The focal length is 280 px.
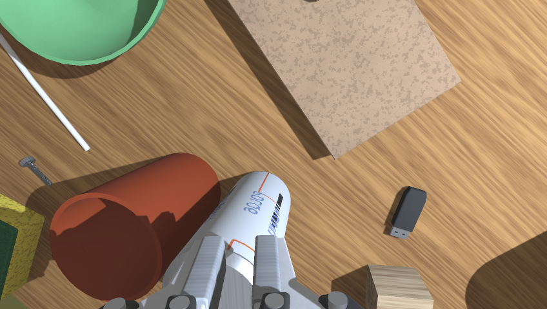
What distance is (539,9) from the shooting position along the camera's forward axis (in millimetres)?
200

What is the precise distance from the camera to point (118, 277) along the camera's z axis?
0.189 meters

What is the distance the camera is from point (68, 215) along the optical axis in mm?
173

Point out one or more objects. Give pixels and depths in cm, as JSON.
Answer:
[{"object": "mug", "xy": [120, 239], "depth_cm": 21.6}, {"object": "bolt", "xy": [35, 168], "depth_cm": 27.6}, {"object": "box", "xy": [349, 62], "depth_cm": 20.4}, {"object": "can", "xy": [239, 230], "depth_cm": 14.6}, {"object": "cube", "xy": [396, 288], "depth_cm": 22.7}, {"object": "plug", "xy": [407, 212], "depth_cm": 23.5}]

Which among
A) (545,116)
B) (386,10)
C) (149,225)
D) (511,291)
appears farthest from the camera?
(511,291)

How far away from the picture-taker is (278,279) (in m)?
0.077

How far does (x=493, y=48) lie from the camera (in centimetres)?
20.9

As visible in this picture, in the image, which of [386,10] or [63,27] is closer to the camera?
[386,10]

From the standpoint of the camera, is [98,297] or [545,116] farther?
[545,116]

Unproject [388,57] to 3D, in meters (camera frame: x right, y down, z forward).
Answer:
(0.082, -0.069, 0.200)

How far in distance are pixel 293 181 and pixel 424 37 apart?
14.7cm

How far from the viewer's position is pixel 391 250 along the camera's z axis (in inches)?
9.99

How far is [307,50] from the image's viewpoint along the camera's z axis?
206 mm

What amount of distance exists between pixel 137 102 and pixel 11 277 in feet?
0.752

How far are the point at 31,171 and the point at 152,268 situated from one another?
0.631 ft

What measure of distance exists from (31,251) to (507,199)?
456mm

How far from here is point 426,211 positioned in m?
0.242

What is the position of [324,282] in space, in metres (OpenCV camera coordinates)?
(0.048, 0.123, 0.269)
